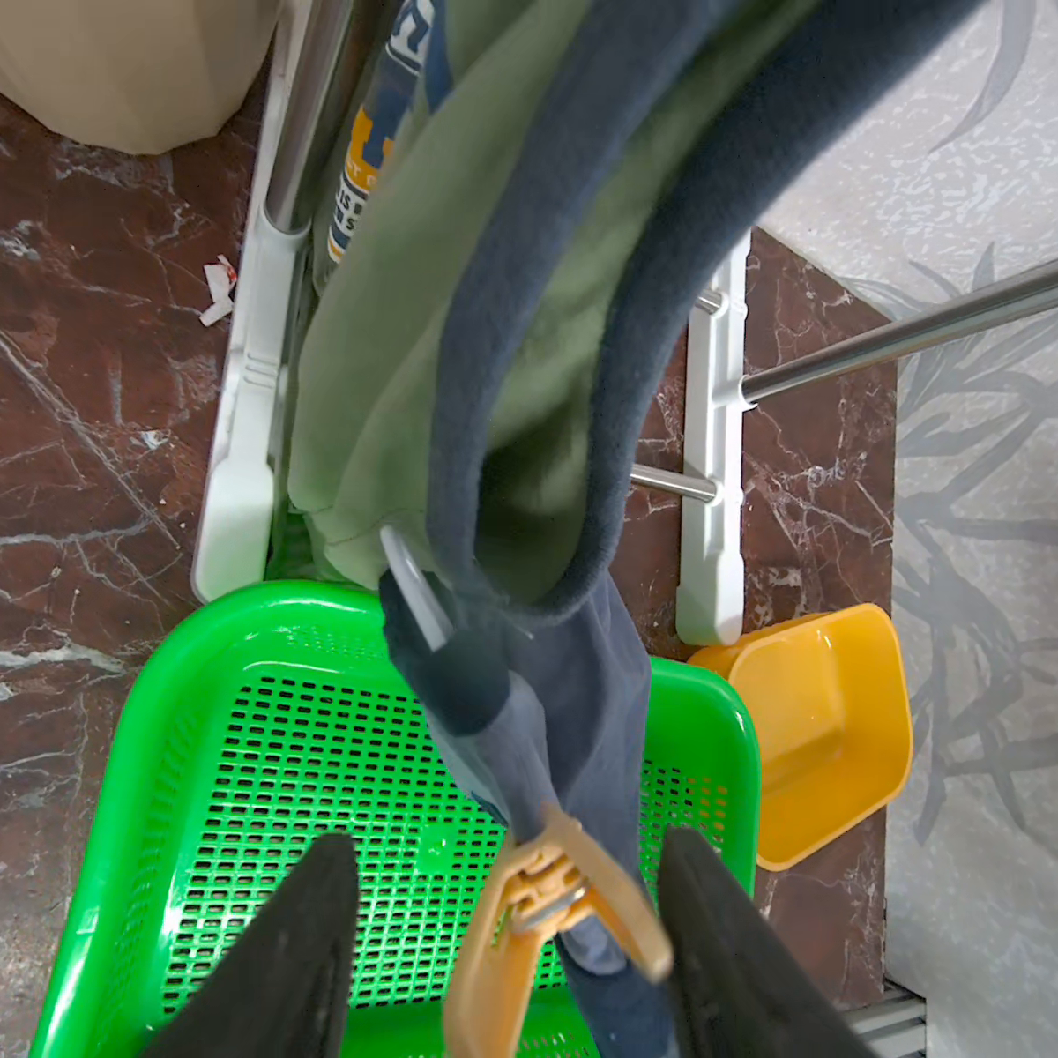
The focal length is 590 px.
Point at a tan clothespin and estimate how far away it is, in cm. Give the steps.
Pixel: (545, 914)
Opposite edges: (453, 972), (633, 880)
Span in pixels = √((633 - 453)² + (972 - 880)²) = 202 px
Physical span ≈ 3.4 cm
Depth = focal length · physical span / span in pixels = 590 · 3.4 / 202 = 9.9 cm
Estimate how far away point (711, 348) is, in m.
0.52
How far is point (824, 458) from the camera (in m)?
0.64
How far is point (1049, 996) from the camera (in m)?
0.55
